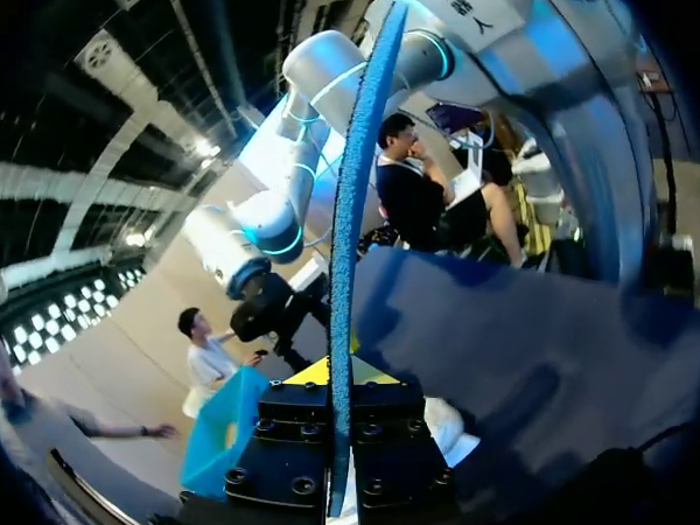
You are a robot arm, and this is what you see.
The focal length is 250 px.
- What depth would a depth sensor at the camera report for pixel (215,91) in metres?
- 3.34 m.
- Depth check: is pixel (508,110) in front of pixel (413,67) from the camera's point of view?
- No.
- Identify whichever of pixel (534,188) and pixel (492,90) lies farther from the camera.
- Pixel (534,188).
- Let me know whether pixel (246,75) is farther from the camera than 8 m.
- No.
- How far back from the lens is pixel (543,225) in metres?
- 1.33 m.
